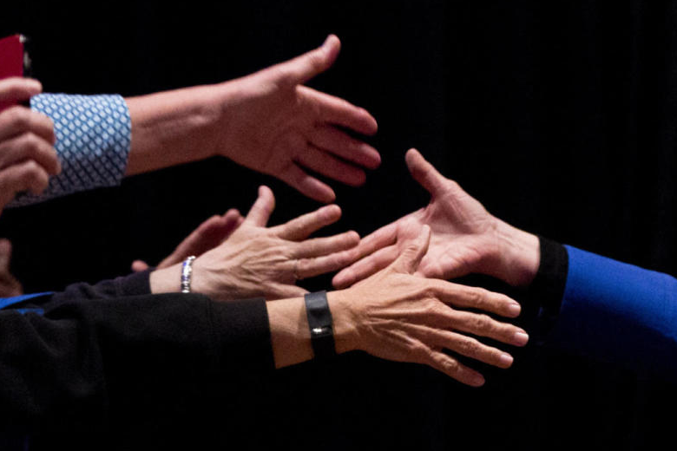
Jaw opening for the black wristband at (319,324), in meters? A rough figure will do. Number only.
Answer:
0.02
Check the length of the black wristband at (319,324). Answer in meters. A rough figure will do. Number only.
Answer:
0.06
